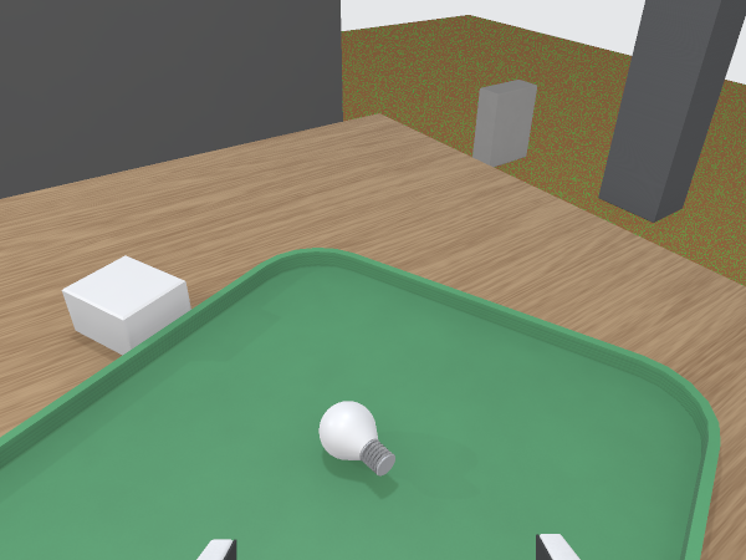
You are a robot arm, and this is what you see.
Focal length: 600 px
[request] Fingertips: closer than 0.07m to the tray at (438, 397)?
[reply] No.
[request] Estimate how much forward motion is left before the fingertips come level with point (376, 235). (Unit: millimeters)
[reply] About 315mm.
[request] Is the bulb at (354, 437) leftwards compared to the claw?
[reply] Yes.
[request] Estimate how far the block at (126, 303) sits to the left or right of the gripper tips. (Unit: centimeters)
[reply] Left 14.8cm.
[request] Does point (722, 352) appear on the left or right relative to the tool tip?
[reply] Right.
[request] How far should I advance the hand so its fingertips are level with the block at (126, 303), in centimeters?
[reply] About 18.1cm.
